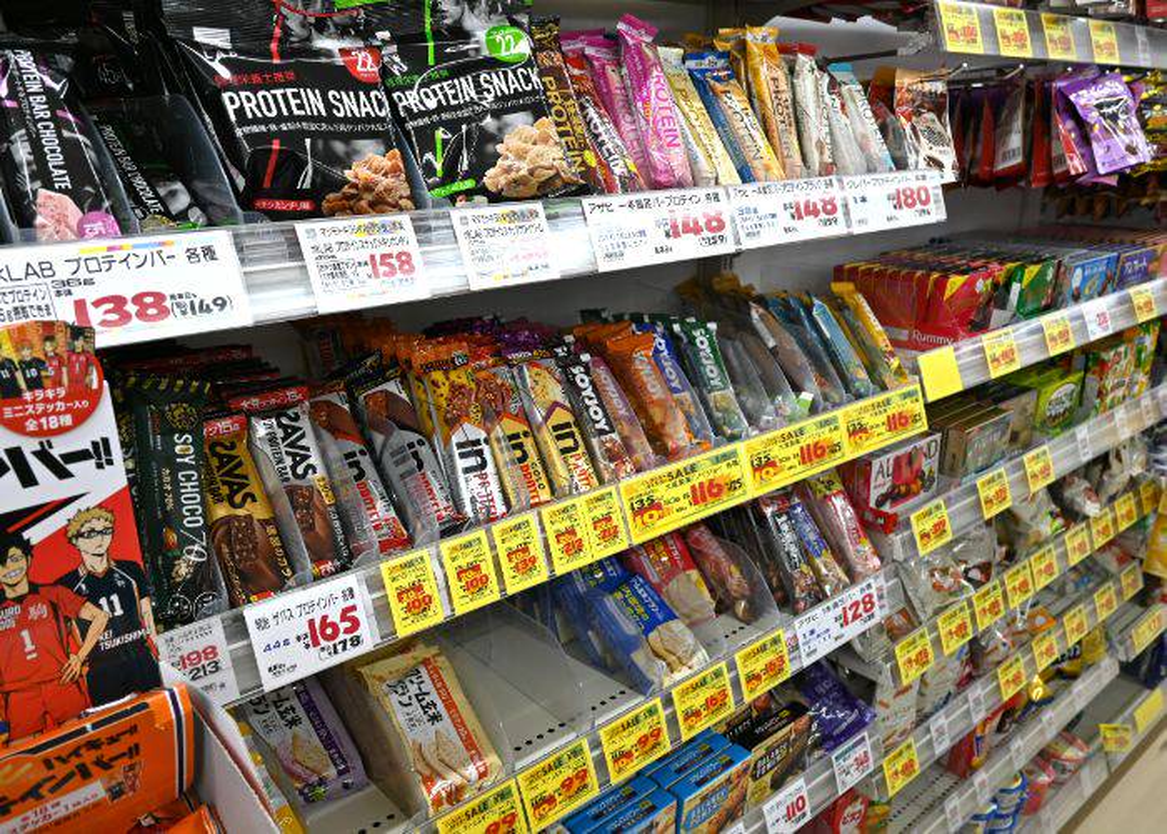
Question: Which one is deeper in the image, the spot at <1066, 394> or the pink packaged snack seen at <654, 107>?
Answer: That would be the spot at <1066, 394>.

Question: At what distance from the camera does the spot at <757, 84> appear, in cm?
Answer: Maybe 91.8cm.

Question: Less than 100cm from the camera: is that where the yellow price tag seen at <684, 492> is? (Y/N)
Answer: Y

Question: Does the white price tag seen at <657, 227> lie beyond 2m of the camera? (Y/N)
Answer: N

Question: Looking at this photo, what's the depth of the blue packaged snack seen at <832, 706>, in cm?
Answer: 104.8cm or so.

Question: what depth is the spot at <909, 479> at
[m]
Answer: 1.087m, roughly.

